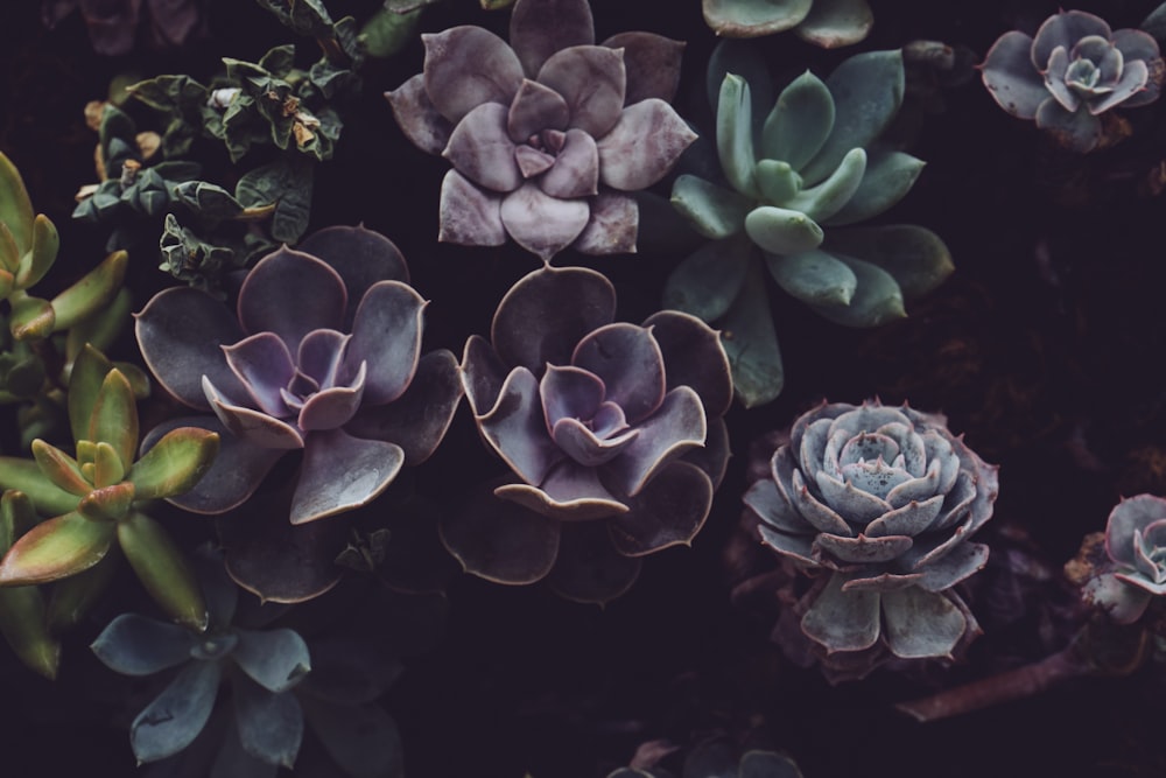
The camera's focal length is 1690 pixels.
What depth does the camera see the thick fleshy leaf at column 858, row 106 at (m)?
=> 0.592
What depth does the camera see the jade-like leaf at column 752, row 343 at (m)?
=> 0.600
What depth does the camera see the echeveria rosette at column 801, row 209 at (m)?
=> 0.582
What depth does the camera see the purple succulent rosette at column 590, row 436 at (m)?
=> 0.530
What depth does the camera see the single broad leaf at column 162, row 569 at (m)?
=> 0.547
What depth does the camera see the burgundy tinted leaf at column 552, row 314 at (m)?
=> 0.561
